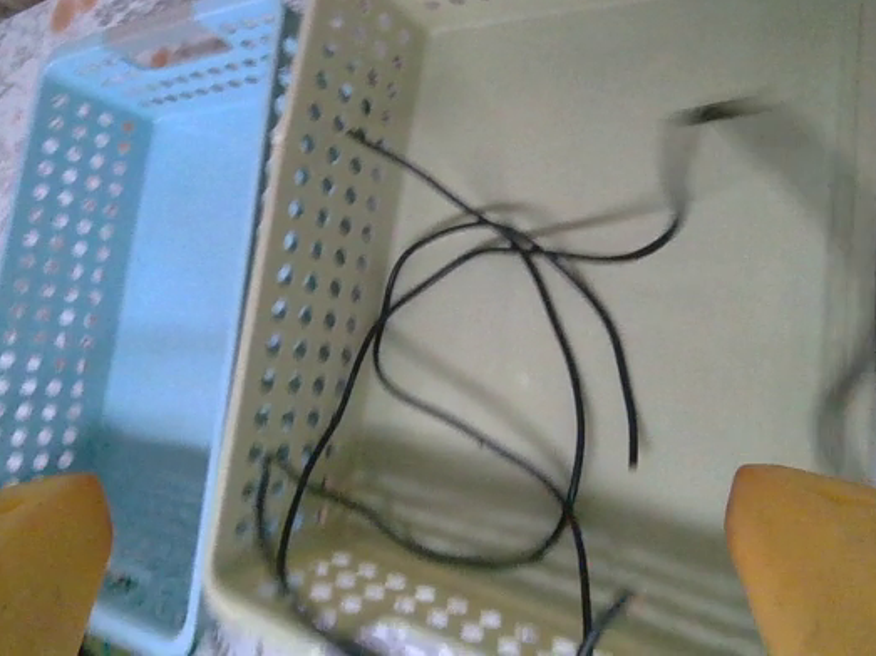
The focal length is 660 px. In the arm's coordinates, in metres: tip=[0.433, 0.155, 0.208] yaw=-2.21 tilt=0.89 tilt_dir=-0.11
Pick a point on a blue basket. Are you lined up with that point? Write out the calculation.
Blue basket: at (121, 288)
Spot straight below the gripper: (679, 468)
Error right in the picture ≈ -0.343 m
Error up in the picture ≈ 0.118 m
Picture right, in the arm's axes = (cos(yaw), sin(yaw)) = (cos(-2.21), sin(-2.21)) = (-0.597, -0.803)
Picture up, in the arm's axes = (-sin(yaw), cos(yaw)) = (0.803, -0.597)
Move = error right · picture right + error up · picture up = -0.343 · (-0.597, -0.803) + 0.118 · (0.803, -0.597) = (0.300, 0.205) m
New position = tip + move = (0.433, 0.155) + (0.300, 0.205) = (0.733, 0.360) m
Length of the move = √(0.300² + 0.205²) = 0.363 m
Lined up (within 0.02 m)? 0.363 ≥ 0.02, so no
